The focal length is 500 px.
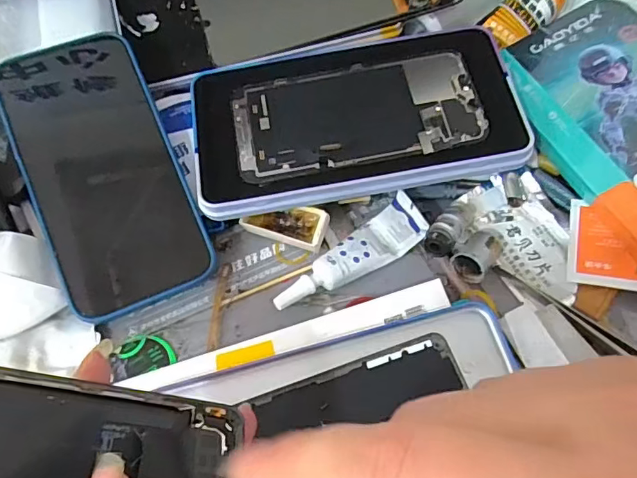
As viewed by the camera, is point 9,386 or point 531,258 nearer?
point 9,386

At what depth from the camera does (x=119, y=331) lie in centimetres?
27.8

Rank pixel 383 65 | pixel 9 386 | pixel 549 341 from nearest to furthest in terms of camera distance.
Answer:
pixel 9 386, pixel 549 341, pixel 383 65

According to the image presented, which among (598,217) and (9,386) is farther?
(598,217)

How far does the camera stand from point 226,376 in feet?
0.84

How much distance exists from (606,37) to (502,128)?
9.7 centimetres

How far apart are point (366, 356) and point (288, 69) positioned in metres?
0.18

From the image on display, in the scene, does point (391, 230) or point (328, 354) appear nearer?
point (328, 354)

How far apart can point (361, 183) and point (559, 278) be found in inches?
4.80

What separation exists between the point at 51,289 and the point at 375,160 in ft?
0.63

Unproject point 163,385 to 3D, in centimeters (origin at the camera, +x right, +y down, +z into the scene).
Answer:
(-7.8, 7.3, 25.0)

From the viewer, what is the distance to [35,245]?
268 mm

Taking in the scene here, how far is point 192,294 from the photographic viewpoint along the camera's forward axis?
0.946 feet

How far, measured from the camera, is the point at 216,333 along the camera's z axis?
27.6 centimetres

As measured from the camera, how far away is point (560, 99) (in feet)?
0.97

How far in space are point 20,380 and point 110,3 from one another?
261 mm

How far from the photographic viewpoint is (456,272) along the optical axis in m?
0.28

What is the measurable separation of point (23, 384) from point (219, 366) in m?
0.11

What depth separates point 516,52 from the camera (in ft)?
1.03

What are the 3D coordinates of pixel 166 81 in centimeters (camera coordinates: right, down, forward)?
(-9.7, -10.0, 31.7)

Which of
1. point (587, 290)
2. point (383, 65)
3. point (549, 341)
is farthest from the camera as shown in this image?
point (383, 65)

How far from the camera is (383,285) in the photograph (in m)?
0.29

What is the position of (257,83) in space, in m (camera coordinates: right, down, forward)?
(-0.038, -0.096, 0.309)
